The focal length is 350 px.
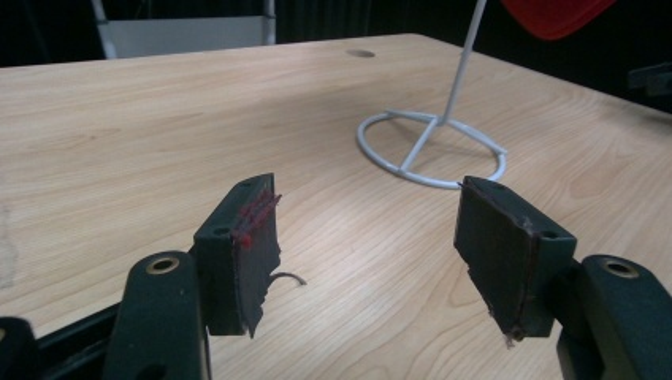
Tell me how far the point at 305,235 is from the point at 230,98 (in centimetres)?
22.0

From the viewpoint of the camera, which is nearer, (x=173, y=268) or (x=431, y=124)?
(x=173, y=268)

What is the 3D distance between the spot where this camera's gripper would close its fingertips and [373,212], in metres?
0.125

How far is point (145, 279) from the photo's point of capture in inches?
2.48

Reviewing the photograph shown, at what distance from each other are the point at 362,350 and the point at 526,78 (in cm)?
57.0

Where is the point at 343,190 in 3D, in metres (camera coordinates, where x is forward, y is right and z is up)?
(0.254, 0.005, 0.000)

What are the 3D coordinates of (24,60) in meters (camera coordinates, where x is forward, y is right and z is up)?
(1.281, -1.167, 0.487)

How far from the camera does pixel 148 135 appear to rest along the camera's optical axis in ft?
0.949

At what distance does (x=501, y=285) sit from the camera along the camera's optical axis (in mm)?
82

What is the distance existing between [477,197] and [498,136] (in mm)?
306

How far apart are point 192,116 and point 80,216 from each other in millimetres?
148

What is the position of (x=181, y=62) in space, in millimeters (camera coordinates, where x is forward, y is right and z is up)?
(443, -200, 166)

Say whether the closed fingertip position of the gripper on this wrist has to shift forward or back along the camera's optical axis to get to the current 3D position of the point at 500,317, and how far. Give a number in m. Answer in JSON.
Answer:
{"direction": "back", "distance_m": 0.031}

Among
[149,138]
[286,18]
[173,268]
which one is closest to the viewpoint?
[173,268]

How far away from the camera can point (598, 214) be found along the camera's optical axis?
0.875 ft

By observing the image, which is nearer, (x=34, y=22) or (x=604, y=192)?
(x=604, y=192)

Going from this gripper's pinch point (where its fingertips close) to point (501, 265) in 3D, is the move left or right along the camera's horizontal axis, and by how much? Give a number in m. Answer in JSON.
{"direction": "right", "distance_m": 0.030}

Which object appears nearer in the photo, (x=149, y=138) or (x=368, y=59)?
(x=149, y=138)

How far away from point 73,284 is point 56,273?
13 millimetres

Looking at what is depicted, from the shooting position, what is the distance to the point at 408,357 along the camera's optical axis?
15.7cm

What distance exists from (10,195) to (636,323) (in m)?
0.297

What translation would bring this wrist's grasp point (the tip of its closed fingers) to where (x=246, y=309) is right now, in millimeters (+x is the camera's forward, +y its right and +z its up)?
(-36, -30, -19)

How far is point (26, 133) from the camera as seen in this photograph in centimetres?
27.1

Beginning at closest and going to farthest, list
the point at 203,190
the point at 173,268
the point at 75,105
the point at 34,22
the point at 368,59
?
the point at 173,268
the point at 203,190
the point at 75,105
the point at 368,59
the point at 34,22

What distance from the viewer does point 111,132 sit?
286 millimetres

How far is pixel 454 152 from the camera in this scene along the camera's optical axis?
1.057ft

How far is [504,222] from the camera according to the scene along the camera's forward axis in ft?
0.262
